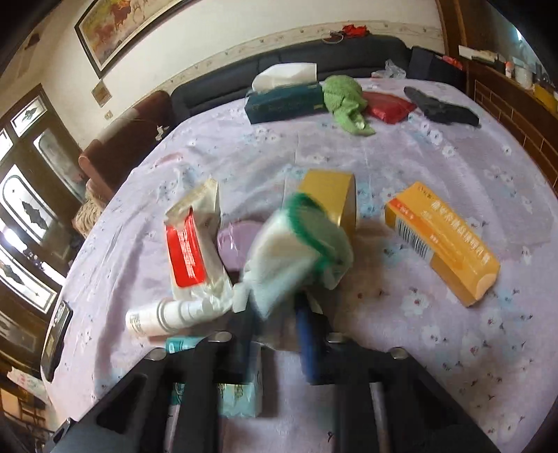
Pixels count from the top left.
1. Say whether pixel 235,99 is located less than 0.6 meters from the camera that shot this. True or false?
False
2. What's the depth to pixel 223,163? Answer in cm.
31.0 centimeters
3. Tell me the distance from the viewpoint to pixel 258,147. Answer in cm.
30.5 centimeters
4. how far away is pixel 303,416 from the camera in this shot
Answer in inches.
4.0 inches
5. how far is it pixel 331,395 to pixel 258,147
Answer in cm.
31.7 centimeters
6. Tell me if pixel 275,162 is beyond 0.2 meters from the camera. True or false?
True
